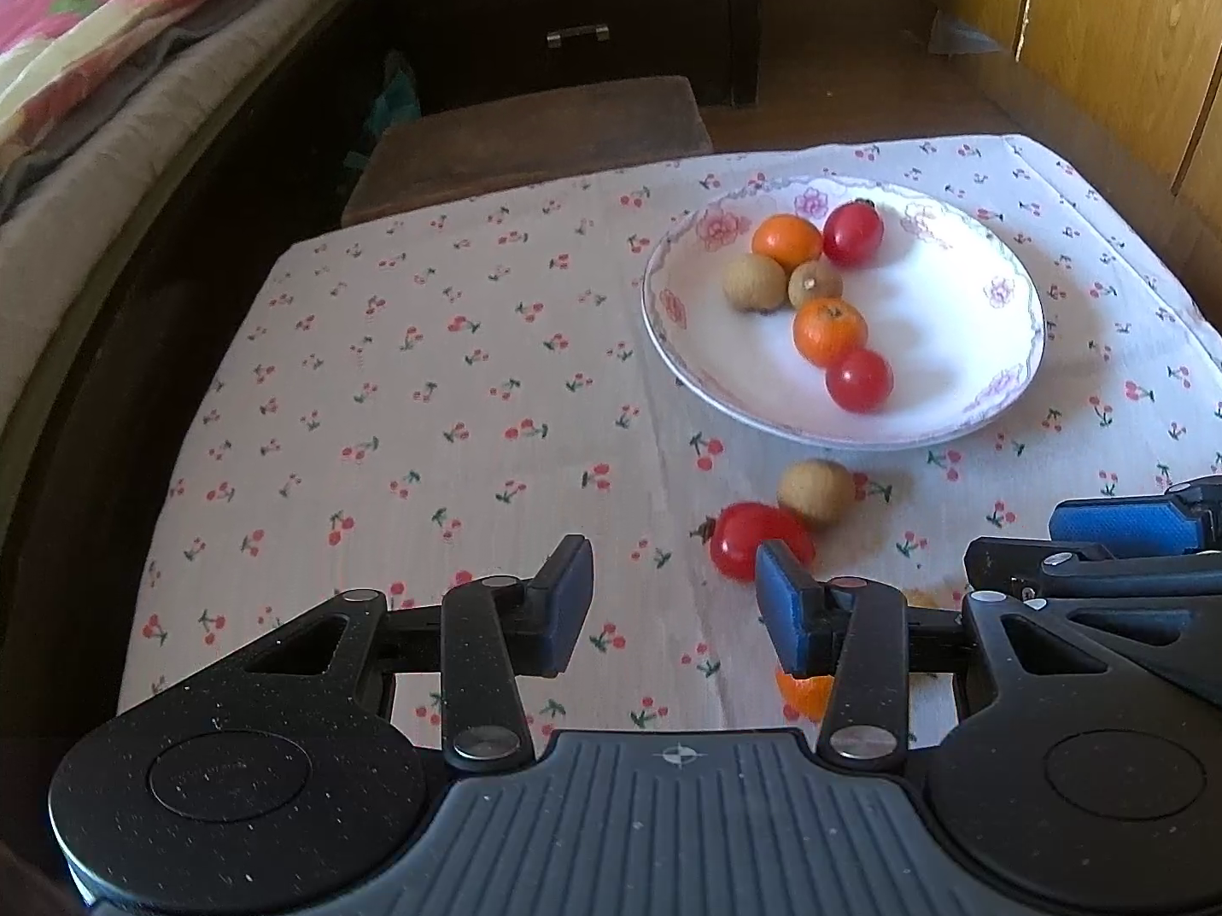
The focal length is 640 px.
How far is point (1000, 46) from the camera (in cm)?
91.4
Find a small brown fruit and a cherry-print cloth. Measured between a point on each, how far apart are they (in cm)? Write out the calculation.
Small brown fruit: at (754, 282), depth ≈ 29.5 cm
Cherry-print cloth: at (441, 393), depth ≈ 29.5 cm
Difference across the image ≈ 15.9 cm
Depth difference = 29.5 − 29.5 = 0.0 cm
Total distance = √(difference across the image² + depth difference²) = √(15.9² + 0.0²) = 15.9 cm
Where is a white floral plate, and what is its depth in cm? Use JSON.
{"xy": [948, 300], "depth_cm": 30.1}
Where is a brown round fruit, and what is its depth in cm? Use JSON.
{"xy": [815, 277], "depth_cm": 28.9}
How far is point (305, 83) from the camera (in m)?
0.525
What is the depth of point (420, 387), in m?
0.297
